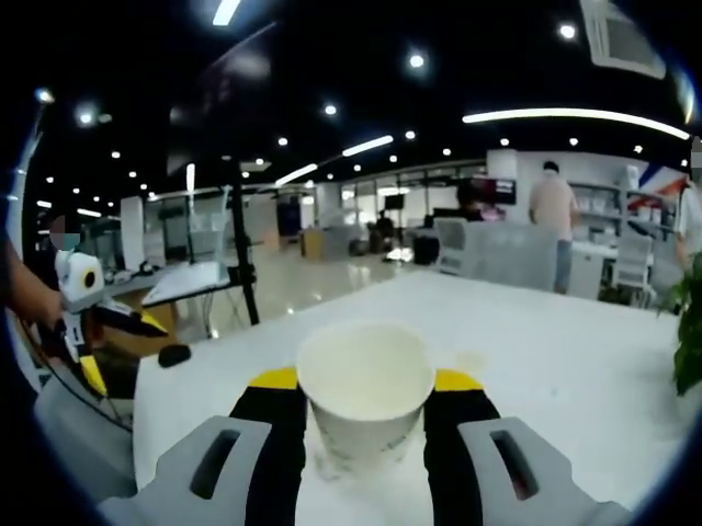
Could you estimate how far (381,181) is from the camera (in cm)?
590.0

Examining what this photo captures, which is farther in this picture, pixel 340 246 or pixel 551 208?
pixel 340 246

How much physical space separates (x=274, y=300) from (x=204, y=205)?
4.51 metres

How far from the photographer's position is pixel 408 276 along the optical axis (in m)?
1.05

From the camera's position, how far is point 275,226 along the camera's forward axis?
616.2cm

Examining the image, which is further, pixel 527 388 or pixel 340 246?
pixel 340 246

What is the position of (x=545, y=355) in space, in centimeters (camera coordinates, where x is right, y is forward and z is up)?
(39.7, 35.8, -19.3)

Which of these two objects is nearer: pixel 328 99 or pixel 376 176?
pixel 328 99

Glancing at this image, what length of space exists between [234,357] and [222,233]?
0.30 metres

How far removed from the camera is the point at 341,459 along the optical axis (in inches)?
3.58

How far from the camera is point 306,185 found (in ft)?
19.31

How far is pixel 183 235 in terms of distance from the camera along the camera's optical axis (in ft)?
16.73

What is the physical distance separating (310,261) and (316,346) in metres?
5.76

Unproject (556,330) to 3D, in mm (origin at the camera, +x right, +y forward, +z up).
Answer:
(514, 435, -169)

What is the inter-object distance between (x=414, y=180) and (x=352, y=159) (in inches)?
68.17

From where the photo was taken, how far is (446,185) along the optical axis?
5.47 meters

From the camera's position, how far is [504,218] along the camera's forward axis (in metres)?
2.46
